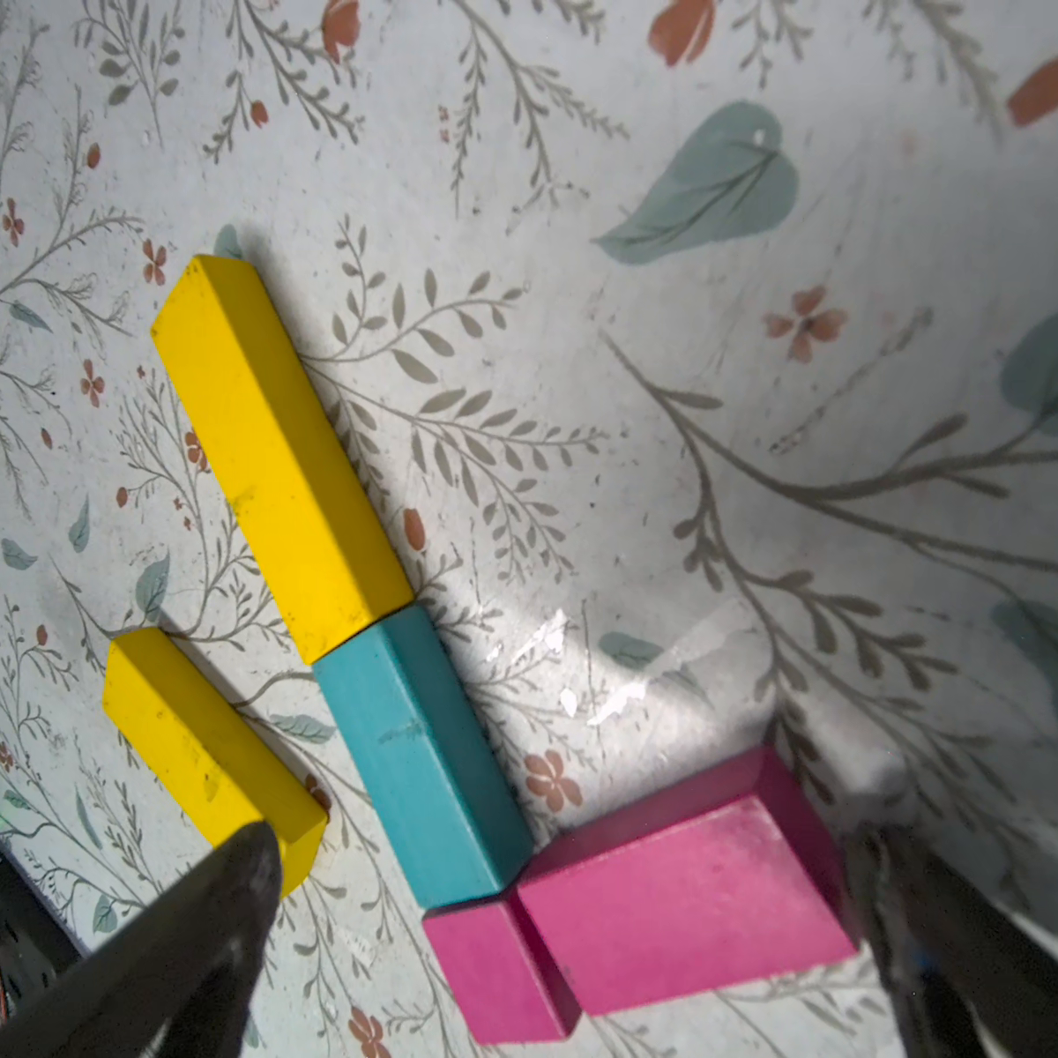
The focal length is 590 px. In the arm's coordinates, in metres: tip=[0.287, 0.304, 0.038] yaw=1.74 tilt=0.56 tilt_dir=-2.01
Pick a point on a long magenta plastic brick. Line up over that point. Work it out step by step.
Long magenta plastic brick: at (681, 902)
Where the gripper would land: (652, 765)
Offset right in the picture ~ 0.012 m
Offset up in the picture ~ -0.015 m
Picture right, in the arm's axes = (cos(yaw), sin(yaw)) = (cos(1.74), sin(1.74)) = (-0.168, 0.986)
Picture up, in the arm's axes = (-sin(yaw), cos(yaw)) = (-0.986, -0.168)
Move = offset right * picture right + offset up * picture up = 0.012 * (-0.168, 0.986) + (-0.015) * (-0.986, -0.168) = (0.013, 0.014) m
New position = tip + move = (0.287, 0.304) + (0.013, 0.014) = (0.300, 0.318) m
Distance to move = sqrt(0.013**2 + 0.014**2) = 0.019 m
Lined up already (within 0.02 m)? 0.019 < 0.02, so yes
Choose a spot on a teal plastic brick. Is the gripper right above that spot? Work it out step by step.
Teal plastic brick: at (420, 750)
Where the gripper would land: (652, 765)
Offset right in the picture ~ -0.048 m
Offset up in the picture ~ -0.002 m
Picture right, in the arm's axes = (cos(yaw), sin(yaw)) = (cos(1.74), sin(1.74)) = (-0.168, 0.986)
Picture up, in the arm's axes = (-sin(yaw), cos(yaw)) = (-0.986, -0.168)
Move = offset right * picture right + offset up * picture up = -0.048 * (-0.168, 0.986) + (-0.002) * (-0.986, -0.168) = (0.010, -0.047) m
New position = tip + move = (0.287, 0.304) + (0.010, -0.047) = (0.297, 0.257) m
Distance to move = sqrt(0.010**2 + (-0.047)**2) = 0.048 m
Lined up (within 0.02 m)? 0.048 >= 0.02, so no
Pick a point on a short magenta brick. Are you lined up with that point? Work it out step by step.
Short magenta brick: at (494, 971)
Where the gripper would land: (652, 765)
Offset right in the picture ~ -0.030 m
Offset up in the picture ~ -0.048 m
Picture right, in the arm's axes = (cos(yaw), sin(yaw)) = (cos(1.74), sin(1.74)) = (-0.168, 0.986)
Picture up, in the arm's axes = (-sin(yaw), cos(yaw)) = (-0.986, -0.168)
Move = offset right * picture right + offset up * picture up = -0.030 * (-0.168, 0.986) + (-0.048) * (-0.986, -0.168) = (0.052, -0.022) m
New position = tip + move = (0.287, 0.304) + (0.052, -0.022) = (0.339, 0.282) m
Distance to move = sqrt(0.052**2 + (-0.022)**2) = 0.056 m
Lined up (within 0.02 m)? 0.056 >= 0.02, so no
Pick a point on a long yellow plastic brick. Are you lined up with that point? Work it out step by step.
Long yellow plastic brick: at (279, 459)
Where the gripper would land: (652, 765)
Offset right in the picture ~ -0.085 m
Offset up in the picture ~ 0.056 m
Picture right, in the arm's axes = (cos(yaw), sin(yaw)) = (cos(1.74), sin(1.74)) = (-0.168, 0.986)
Picture up, in the arm's axes = (-sin(yaw), cos(yaw)) = (-0.986, -0.168)
Move = offset right * picture right + offset up * picture up = -0.085 * (-0.168, 0.986) + 0.056 * (-0.986, -0.168) = (-0.041, -0.093) m
New position = tip + move = (0.287, 0.304) + (-0.041, -0.093) = (0.246, 0.211) m
Distance to move = sqrt((-0.041)**2 + (-0.093)**2) = 0.102 m
Lined up (within 0.02 m)? 0.102 >= 0.02, so no
